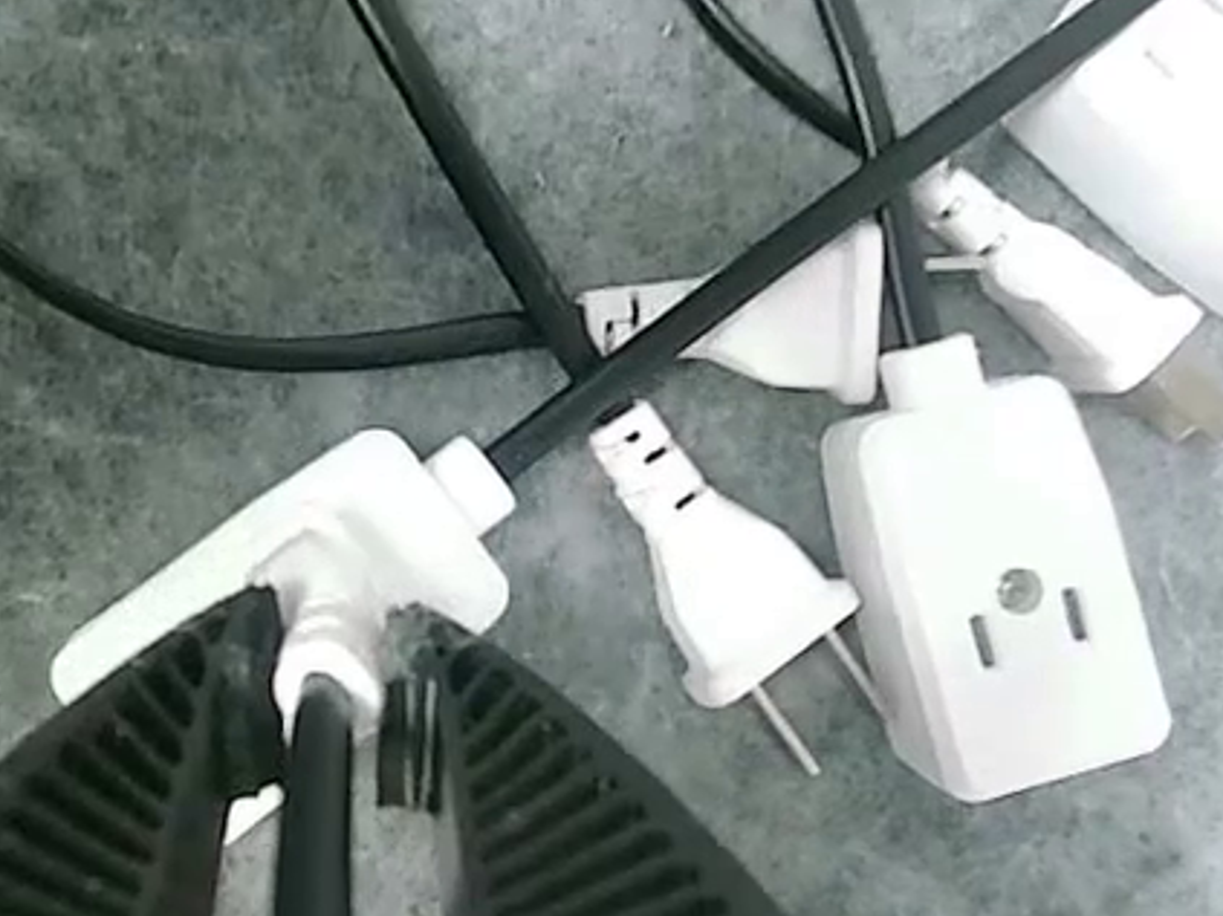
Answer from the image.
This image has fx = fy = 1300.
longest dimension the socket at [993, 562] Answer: 5.7 cm end to end.
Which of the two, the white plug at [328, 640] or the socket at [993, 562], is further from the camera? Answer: Probably the socket.
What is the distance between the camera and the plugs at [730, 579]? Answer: It's roughly 16.9 cm from the lens.
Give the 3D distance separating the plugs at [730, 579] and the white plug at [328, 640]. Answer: 6.8 cm
